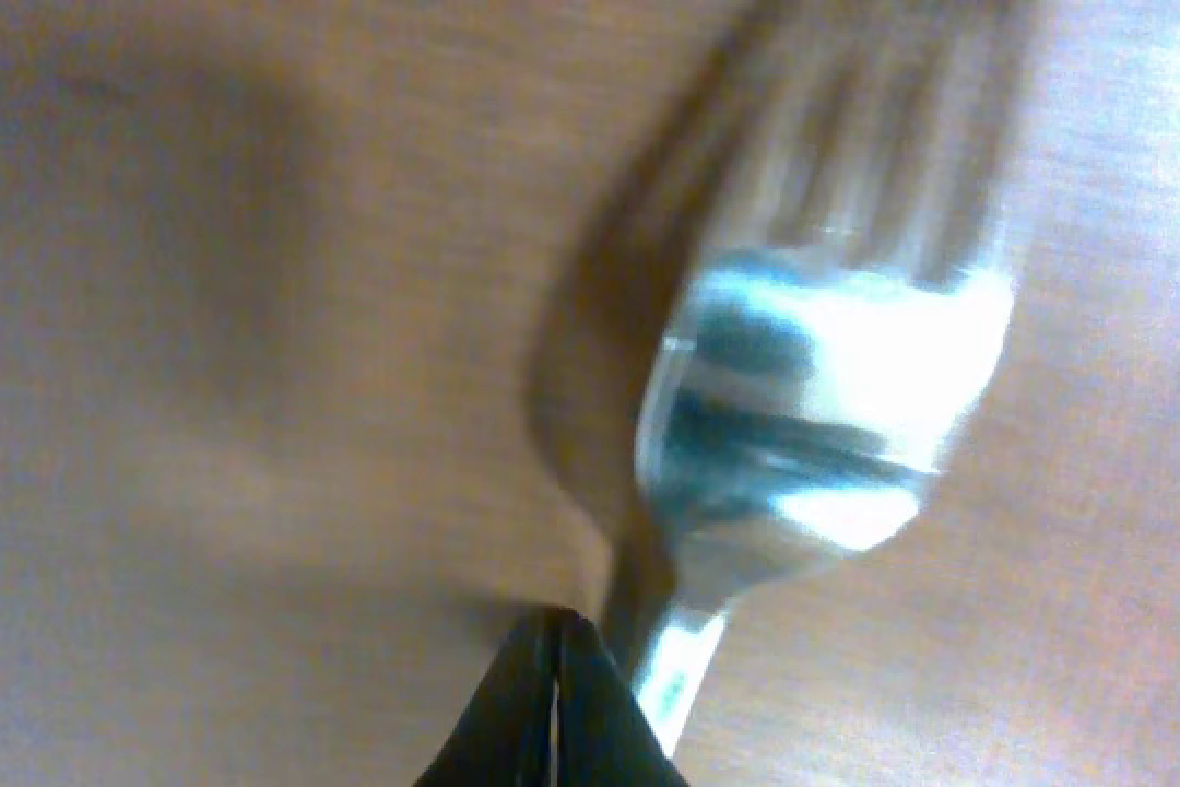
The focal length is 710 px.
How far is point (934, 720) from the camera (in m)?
0.09
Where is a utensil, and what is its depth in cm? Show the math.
Pixel: (827, 361)
Endpoints: (673, 311), (961, 427)
Span in the image = sqrt((961 - 673)**2 + (427 - 311)**2) = 310 px
True span ~ 3.5 cm
Distance from the camera = focal length * true span / span in the image = 710 * 3.5 / 310 = 8.0 cm
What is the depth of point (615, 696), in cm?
7.0
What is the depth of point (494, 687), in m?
0.07
